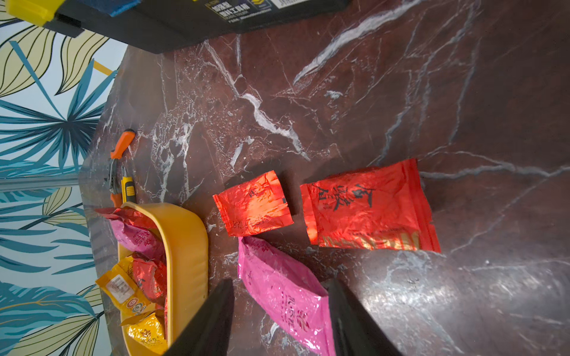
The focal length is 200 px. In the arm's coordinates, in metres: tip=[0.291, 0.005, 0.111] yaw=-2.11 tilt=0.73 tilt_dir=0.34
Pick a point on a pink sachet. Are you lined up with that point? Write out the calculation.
Pink sachet: at (283, 287)
Spot straight below the gripper: (334, 243)
Gap right in the image ≈ -0.041 m
Gap up in the image ≈ -0.041 m
Image right, in the arm's axes = (cos(yaw), sin(yaw)) = (cos(-2.11), sin(-2.11)) = (-0.513, -0.858)
Image up, in the arm's axes = (-sin(yaw), cos(yaw)) = (0.858, -0.513)
Move = gap right · image right + gap up · image up = -0.041 · (-0.513, -0.858) + (-0.041) · (0.858, -0.513) = (-0.014, 0.056) m
Goal = tip + move = (0.291, 0.005) + (-0.014, 0.056) = (0.277, 0.061) m
Length of the move = √((-0.014)² + 0.056²) = 0.058 m
Lined up (within 0.02 m)? 0.058 ≥ 0.02, so no
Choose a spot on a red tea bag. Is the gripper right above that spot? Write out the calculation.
Red tea bag: at (365, 208)
Spot straight below the gripper: (334, 243)
Gap right in the image ≈ 0.023 m
Gap up in the image ≈ 0.029 m
Image right, in the arm's axes = (cos(yaw), sin(yaw)) = (cos(-2.11), sin(-2.11)) = (-0.513, -0.858)
Image up, in the arm's axes = (-sin(yaw), cos(yaw)) = (0.858, -0.513)
Move = gap right · image right + gap up · image up = 0.023 · (-0.513, -0.858) + 0.029 · (0.858, -0.513) = (0.013, -0.035) m
Goal = tip + move = (0.291, 0.005) + (0.013, -0.035) = (0.304, -0.030) m
Length of the move = √(0.013² + (-0.035)²) = 0.037 m
Lined up (within 0.02 m)? 0.037 ≥ 0.02, so no
